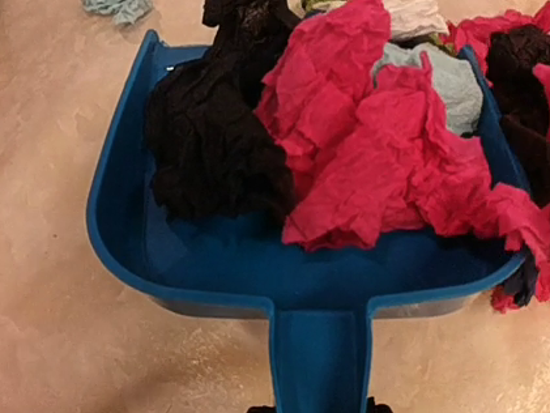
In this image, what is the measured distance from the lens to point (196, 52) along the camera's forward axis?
0.16 meters

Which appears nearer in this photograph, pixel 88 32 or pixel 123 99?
pixel 123 99

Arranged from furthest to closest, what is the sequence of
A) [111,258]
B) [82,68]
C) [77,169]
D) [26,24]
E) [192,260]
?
[26,24] → [82,68] → [77,169] → [192,260] → [111,258]

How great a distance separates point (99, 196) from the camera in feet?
0.36

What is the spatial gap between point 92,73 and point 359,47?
18.4 centimetres

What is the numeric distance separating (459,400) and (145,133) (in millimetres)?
154

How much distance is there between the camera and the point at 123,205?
0.12 meters

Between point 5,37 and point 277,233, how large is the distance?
257 millimetres

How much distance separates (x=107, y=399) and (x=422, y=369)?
13.2 centimetres

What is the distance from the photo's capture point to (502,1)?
0.794 ft

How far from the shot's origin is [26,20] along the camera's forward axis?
26.6 cm

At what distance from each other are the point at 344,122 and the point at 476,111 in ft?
0.17

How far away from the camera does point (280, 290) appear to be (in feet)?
0.40

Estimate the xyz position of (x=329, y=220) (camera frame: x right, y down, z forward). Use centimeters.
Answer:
(1.3, 0.3, 11.2)

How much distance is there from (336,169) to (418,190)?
2.2 centimetres

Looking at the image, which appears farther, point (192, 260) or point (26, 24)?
point (26, 24)

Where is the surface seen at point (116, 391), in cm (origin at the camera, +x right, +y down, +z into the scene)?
(-6.8, 7.8, 17.8)

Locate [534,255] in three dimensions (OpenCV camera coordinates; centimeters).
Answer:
(6.5, 1.3, 10.3)

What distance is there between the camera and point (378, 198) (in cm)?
11.1

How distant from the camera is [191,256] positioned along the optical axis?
0.416 feet

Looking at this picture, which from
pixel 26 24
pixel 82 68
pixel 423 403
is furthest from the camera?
pixel 26 24

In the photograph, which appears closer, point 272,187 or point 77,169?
point 272,187

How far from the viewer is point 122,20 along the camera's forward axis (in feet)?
0.81
